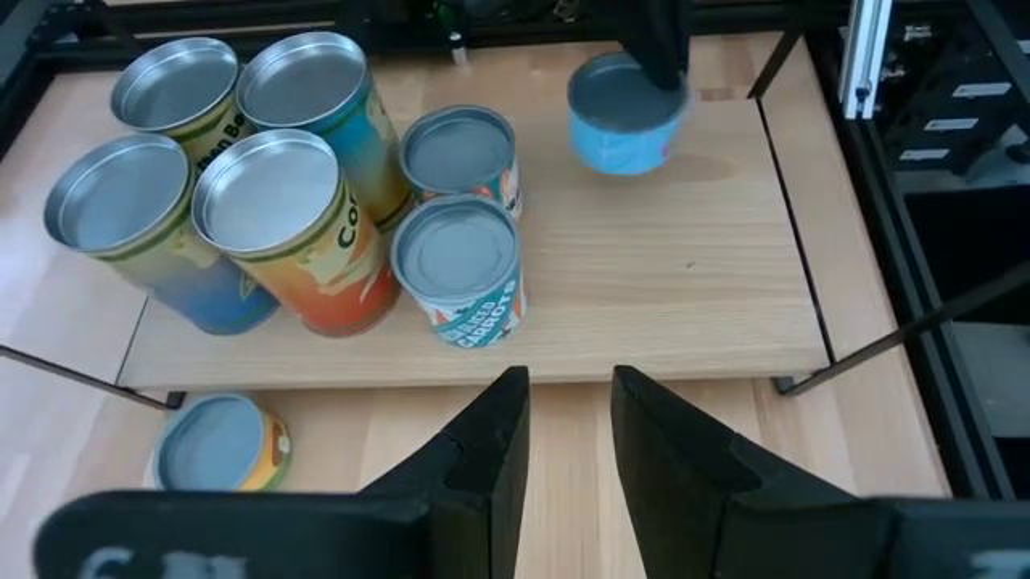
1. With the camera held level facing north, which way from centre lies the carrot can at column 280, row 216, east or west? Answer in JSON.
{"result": "west"}
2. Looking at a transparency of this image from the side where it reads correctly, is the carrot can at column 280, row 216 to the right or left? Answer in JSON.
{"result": "left"}
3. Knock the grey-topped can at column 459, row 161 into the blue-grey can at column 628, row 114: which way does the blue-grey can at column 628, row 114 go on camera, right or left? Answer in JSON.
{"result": "right"}
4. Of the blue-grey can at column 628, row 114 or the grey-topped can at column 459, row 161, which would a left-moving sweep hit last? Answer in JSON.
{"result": "the grey-topped can"}
